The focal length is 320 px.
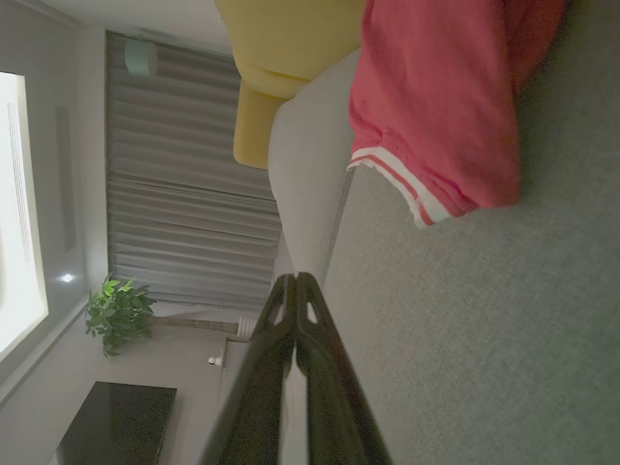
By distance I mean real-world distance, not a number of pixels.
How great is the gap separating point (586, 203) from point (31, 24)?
3637mm

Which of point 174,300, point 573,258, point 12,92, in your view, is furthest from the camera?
point 174,300

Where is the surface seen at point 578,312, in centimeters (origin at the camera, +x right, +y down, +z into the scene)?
(10.1, 3.0, 12.0)

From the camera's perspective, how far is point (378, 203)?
0.982 feet

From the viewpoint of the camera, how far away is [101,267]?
3.779 metres

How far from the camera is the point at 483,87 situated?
138 millimetres

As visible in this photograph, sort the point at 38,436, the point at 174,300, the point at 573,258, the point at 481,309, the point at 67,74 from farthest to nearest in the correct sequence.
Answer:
1. the point at 174,300
2. the point at 67,74
3. the point at 38,436
4. the point at 481,309
5. the point at 573,258

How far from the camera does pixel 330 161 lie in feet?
2.034

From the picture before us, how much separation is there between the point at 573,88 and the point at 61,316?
14.908 ft

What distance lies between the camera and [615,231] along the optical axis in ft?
0.376

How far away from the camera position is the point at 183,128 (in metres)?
3.445

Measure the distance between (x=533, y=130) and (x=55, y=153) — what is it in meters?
3.930

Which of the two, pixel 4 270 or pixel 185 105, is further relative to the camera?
pixel 185 105

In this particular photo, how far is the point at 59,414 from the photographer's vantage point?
7.614 ft

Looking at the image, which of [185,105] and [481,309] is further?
[185,105]

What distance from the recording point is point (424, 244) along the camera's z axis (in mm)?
215

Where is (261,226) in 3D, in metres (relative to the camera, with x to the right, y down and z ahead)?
(-0.607, -0.074, 3.937)

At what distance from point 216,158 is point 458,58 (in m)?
3.705

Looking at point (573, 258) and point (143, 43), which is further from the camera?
point (143, 43)

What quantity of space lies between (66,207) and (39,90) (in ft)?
3.954

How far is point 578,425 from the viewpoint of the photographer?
0.112 m

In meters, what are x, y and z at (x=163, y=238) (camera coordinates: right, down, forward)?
(-1.806, 0.073, 3.822)

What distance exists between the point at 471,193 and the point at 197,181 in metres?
3.805
